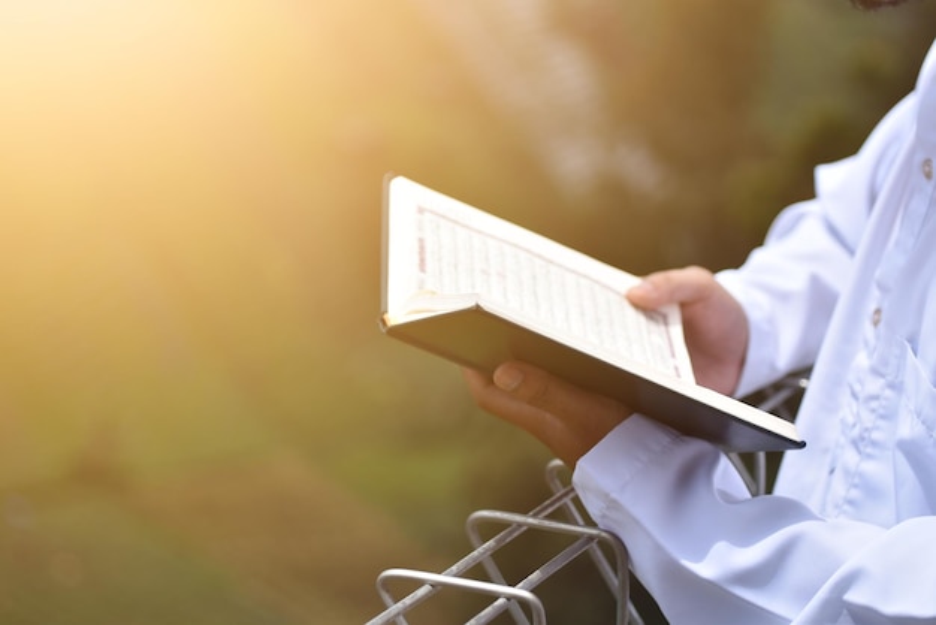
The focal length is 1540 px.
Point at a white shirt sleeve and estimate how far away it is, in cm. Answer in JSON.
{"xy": [811, 257], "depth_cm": 104.6}
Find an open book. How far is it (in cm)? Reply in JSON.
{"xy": [545, 317], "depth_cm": 80.9}
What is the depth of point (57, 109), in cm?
109.0
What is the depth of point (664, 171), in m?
1.384
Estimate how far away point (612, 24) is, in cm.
131.3
